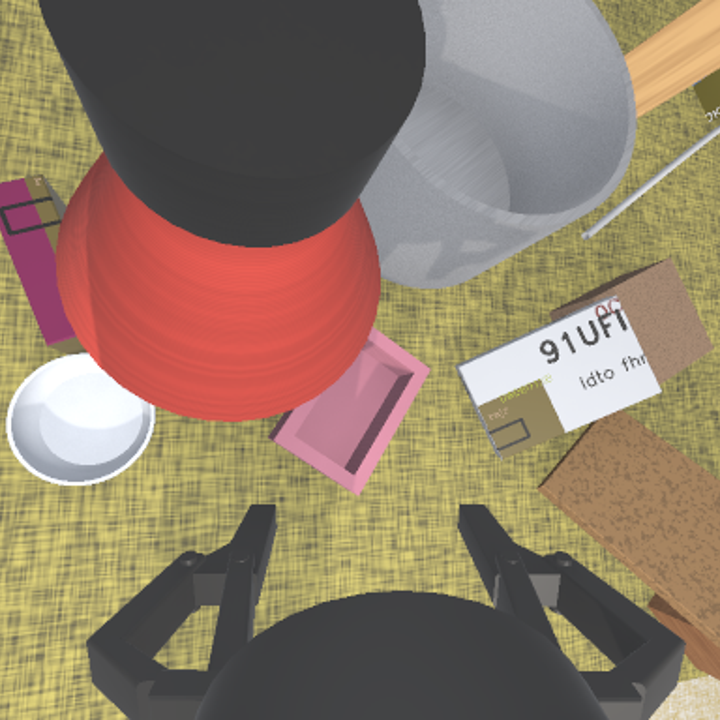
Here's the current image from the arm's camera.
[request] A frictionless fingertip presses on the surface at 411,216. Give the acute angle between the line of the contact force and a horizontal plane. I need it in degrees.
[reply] 0
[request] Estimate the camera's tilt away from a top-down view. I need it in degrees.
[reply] 20
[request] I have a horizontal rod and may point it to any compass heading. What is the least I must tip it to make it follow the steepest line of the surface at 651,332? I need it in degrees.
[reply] 0
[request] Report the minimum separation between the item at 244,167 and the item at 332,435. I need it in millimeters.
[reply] 8
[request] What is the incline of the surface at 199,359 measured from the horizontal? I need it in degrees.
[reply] 62
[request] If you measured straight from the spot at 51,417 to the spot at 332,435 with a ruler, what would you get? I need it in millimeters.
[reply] 133
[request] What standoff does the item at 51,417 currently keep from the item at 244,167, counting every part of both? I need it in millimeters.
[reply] 7
